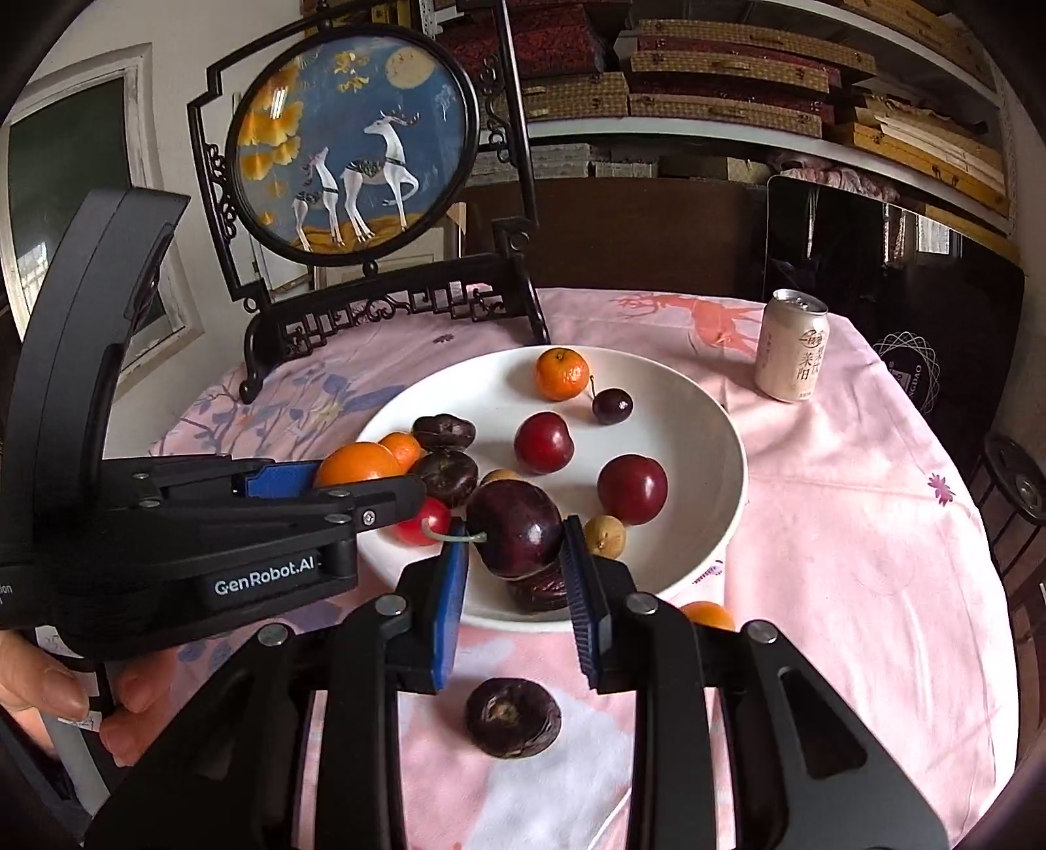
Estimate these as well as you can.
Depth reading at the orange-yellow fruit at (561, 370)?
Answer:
0.314 metres.
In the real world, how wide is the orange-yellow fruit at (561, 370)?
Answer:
0.044 metres.
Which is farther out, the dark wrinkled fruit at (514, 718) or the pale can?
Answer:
The pale can.
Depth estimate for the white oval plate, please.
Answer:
0.277 metres.
